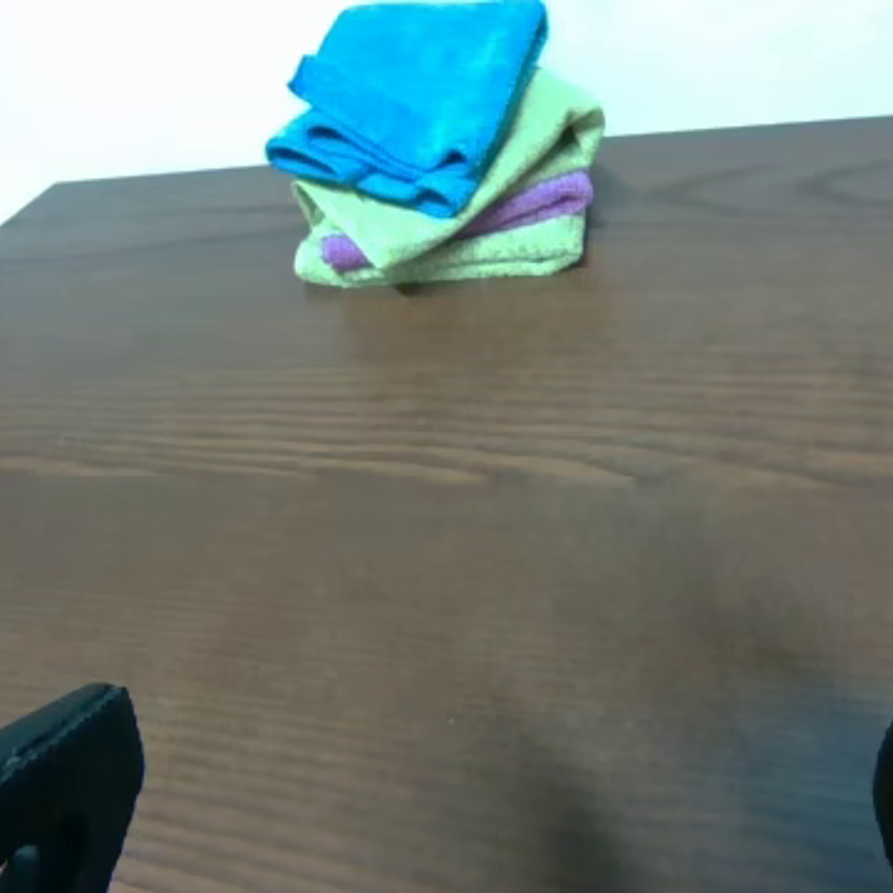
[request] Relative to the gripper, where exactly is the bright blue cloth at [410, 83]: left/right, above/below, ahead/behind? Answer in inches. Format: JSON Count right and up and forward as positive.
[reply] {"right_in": -2, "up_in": 2, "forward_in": 16}
